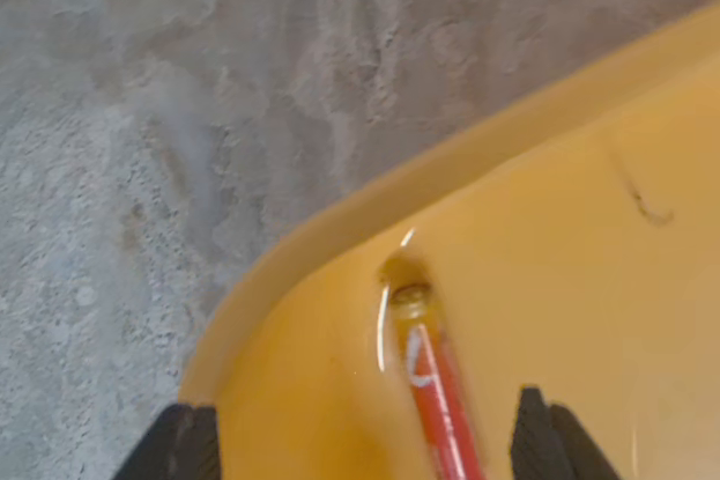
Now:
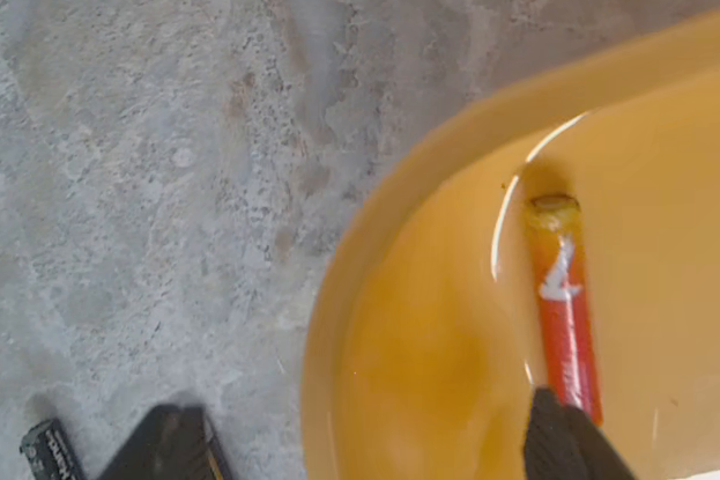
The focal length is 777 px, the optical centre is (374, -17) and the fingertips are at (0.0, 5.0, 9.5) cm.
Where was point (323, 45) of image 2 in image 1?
[201, 169]
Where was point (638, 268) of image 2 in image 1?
[507, 342]
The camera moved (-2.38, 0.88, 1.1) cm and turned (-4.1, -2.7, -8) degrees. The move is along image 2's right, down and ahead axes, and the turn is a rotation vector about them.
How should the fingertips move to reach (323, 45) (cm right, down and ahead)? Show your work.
Match in image 1: (201, 169)
Lens distortion: small
Without the rotation = (201, 169) rotated by (4.1, 2.7, 8) degrees = (221, 87)
Disparity in x = 221 - 323 = -102 px
Pixels from centre = 221 - 374 = -153 px
Depth = (focal length * move right - pixels from centre * move ahead) / disparity = (777 * (-2.38) - (-153) * 1.1) / (-102) = (-1849.26 - (-168.3)) / (-102) = -1680.96 / (-102) = 16.5 cm
Right of the camera = (x - centre x) * depth / focal length = (323 - 374) * 16.5 / 777 = -1.1 cm
Down from the camera = (y - centre y) * depth / focal length = (45 - (-17)) * 16.5 / 777 = 1.3 cm
Offset = (right, down, depth) - fingertips = (-1.1, 1.3, 16.5) - (0.0, 5.0, 9.5) = (-1.1, -3.7, 7.0) cm
Is that point where the fingertips would close? no
